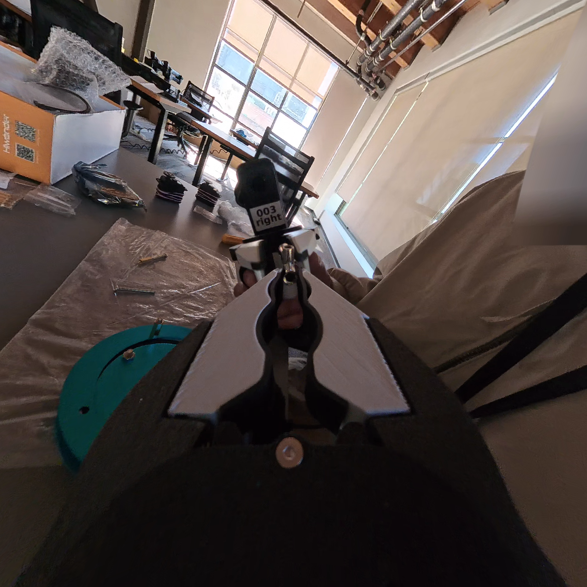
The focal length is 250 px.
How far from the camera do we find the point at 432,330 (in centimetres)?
26.4

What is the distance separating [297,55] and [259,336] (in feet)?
21.69

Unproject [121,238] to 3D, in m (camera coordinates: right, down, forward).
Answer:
(-0.221, -0.070, 0.315)

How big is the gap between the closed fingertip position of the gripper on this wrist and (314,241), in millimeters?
76

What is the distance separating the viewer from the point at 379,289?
13.33 inches

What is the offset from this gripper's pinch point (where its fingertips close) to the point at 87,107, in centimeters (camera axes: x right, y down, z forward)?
(-35.1, -30.1, 26.6)

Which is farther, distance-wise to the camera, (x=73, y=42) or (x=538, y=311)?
(x=73, y=42)

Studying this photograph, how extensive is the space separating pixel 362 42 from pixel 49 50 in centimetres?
578.4

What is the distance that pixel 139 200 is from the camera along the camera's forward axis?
0.38m

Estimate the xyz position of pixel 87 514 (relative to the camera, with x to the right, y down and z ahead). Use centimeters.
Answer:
(-3.9, 4.1, 4.6)

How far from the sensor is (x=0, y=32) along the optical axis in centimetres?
214.7

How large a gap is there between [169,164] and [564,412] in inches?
156.64

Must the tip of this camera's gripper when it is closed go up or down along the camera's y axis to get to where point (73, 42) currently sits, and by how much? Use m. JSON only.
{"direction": "up", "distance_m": 0.437}

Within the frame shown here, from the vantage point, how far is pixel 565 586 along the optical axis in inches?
1.54

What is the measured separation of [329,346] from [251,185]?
25.3cm

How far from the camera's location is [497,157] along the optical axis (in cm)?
212.6

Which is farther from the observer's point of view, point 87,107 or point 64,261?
point 87,107

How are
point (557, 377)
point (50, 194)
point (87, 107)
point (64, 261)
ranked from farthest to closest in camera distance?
point (87, 107)
point (50, 194)
point (64, 261)
point (557, 377)

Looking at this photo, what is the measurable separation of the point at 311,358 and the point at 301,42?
21.829ft

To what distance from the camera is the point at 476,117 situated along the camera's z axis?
249.6cm

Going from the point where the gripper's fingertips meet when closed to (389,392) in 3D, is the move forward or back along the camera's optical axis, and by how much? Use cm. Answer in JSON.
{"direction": "back", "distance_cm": 8.4}

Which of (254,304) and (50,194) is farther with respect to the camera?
(50,194)

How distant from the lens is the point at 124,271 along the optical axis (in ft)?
0.90

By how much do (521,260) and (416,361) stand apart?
0.783 feet

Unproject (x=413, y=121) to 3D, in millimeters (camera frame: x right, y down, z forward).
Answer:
(1748, -2494, 3578)

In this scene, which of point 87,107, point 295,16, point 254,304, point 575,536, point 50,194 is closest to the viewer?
point 254,304

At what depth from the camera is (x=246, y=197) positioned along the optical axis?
0.29 m
